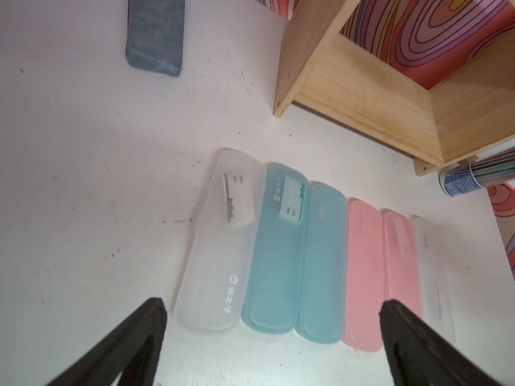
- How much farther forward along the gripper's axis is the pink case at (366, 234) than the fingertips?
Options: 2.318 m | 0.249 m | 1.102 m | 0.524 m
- 0.249 m
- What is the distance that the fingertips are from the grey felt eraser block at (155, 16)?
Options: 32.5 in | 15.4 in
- 15.4 in
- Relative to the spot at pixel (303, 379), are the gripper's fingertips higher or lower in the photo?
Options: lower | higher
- higher
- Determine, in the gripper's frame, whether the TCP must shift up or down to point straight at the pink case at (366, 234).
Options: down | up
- down
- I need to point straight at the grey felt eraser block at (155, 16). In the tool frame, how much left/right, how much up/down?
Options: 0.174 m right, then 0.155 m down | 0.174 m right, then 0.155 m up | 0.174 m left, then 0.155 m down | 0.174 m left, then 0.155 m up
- 0.174 m left, then 0.155 m up
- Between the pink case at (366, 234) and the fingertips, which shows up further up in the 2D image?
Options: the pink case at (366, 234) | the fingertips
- the pink case at (366, 234)
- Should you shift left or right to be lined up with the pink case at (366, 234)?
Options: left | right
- right
